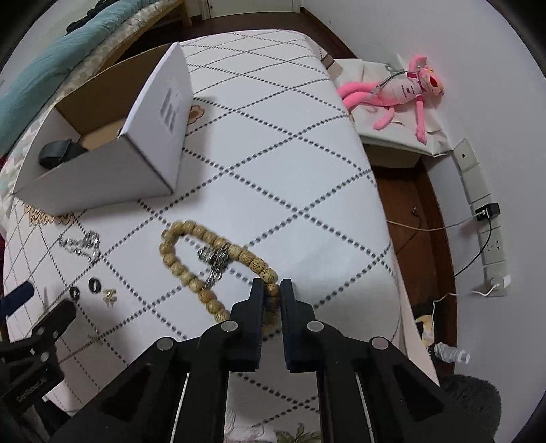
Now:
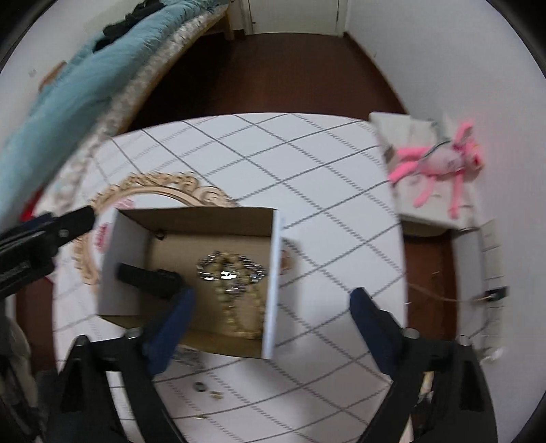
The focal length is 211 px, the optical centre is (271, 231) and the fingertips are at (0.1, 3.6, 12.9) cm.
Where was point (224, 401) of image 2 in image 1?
[119, 305]
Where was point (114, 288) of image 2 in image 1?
[35, 172]
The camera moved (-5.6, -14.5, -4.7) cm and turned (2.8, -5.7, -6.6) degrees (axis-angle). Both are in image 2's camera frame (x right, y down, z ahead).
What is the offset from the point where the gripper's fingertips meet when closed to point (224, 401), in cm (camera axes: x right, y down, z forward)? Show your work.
Match in image 1: (119, 305)
Lens distortion: too large to triangulate
Estimated depth ~ 17.7 cm
Right of the camera ~ -5.3 cm
Down from the camera ~ 19.4 cm
Offset = (right, down, depth) - fingertips = (-5.3, 19.4, 17.7) - (0.1, 3.6, 12.9) = (-5.4, 15.8, 4.8) cm
Between the fingers? no
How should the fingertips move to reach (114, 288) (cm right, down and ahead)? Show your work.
Match in image 1: (35, 172)
Lens distortion: too large to triangulate
Estimated depth ~ 17.5 cm
Right of the camera ~ -16.9 cm
Down from the camera ~ 6.2 cm
Offset = (right, down, depth) - fingertips = (-16.9, 6.2, 17.5) - (0.1, 3.6, 12.9) = (-17.0, 2.6, 4.6) cm
Between the fingers? no
